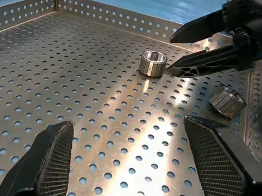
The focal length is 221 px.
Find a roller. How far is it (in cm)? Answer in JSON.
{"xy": [153, 63], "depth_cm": 28.4}
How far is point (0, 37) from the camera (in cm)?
35.0
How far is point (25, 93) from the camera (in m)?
0.250
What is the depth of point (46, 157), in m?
0.071
